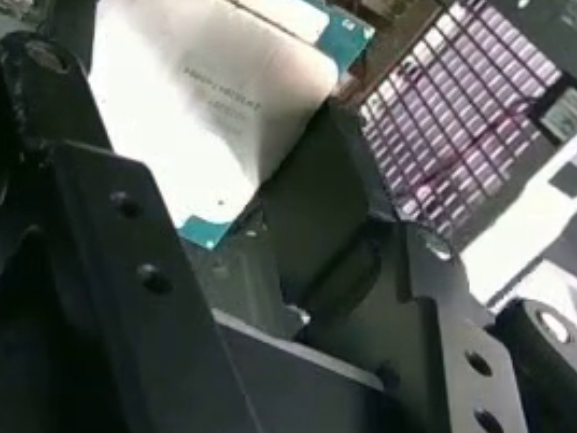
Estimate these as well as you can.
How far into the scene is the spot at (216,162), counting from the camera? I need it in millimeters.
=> 156
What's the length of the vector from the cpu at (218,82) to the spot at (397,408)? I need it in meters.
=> 0.069
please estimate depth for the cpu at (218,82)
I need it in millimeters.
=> 147
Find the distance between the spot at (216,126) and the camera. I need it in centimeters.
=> 15.2
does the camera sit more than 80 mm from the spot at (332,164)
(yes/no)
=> yes
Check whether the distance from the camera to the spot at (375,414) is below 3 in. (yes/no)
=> no
